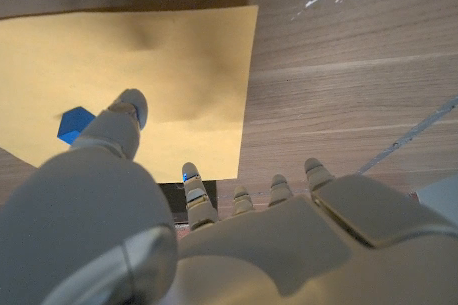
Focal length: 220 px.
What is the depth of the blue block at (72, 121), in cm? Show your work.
Physical span ≈ 3.5 cm
Edges: (59, 137), (84, 109)
Span in pixels = √((84 − 59)² + (137 − 109)²) = 38 px
Distance from the camera = focal length × physical span ÷ span in pixels = 220 × 3.5 ÷ 38 = 20.3 cm
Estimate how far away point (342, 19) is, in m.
0.15
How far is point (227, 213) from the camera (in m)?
0.66
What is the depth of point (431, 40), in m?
0.17
